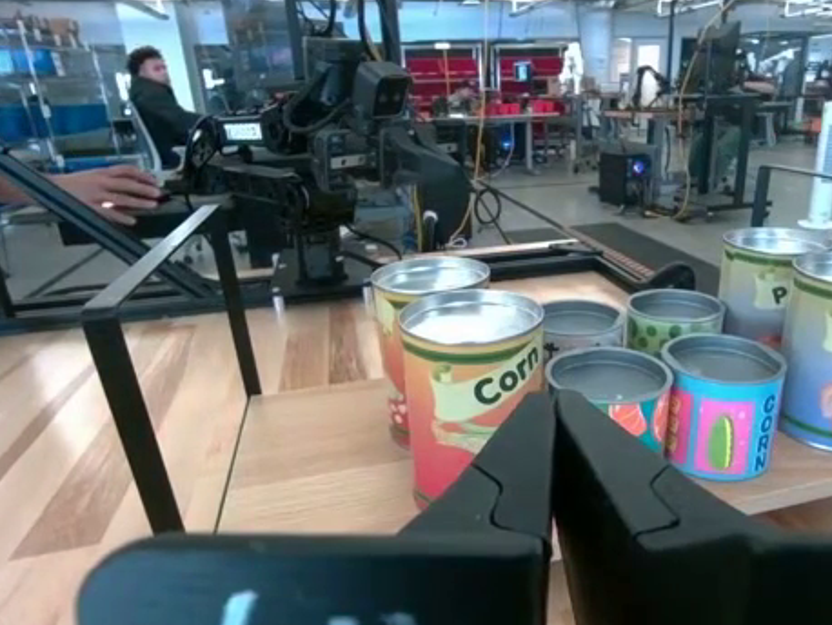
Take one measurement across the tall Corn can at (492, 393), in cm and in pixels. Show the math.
Actual size ≈ 6.2 cm
Edge pixels: (408, 401), (540, 389)
Size in pixels = √((540 − 408)² + (401 − 389)²) = 133 px
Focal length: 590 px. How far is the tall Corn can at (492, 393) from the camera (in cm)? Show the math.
Distance from the camera = focal length × actual size / size in pixels = 590 × 6.2 / 133 = 27.5 cm
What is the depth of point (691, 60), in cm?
483.2
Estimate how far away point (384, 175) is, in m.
0.586
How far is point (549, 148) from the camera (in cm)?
550.2
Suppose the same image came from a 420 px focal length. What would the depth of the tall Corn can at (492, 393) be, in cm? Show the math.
Distance from the camera = focal length × actual size / size in pixels = 420 × 6.2 / 133 = 19.6 cm
